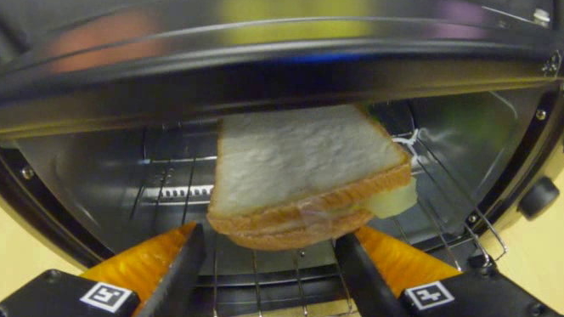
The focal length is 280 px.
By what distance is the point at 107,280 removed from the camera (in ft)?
0.277

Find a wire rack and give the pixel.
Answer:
[264,288]

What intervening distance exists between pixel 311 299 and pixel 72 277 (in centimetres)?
14.0

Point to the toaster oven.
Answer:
[264,59]

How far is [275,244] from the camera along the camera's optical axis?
11.6 cm

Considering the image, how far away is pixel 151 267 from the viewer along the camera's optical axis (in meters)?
0.103

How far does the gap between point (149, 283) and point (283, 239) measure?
6.0 cm

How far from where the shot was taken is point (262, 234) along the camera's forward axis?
113 mm

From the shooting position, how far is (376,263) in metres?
0.108

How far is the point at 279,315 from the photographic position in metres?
0.153

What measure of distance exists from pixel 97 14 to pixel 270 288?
61.3 cm

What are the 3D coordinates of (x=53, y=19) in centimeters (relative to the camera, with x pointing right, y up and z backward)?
(-49.7, 32.6, -37.1)

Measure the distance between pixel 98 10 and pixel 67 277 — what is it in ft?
1.935

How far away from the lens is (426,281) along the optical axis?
0.087m

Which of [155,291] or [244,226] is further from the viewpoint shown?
[244,226]

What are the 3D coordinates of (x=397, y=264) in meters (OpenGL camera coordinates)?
(0.049, -0.053, -0.103)

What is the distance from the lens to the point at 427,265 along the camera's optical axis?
9.9cm

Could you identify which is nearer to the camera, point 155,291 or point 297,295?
point 155,291

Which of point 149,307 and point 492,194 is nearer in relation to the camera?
point 149,307
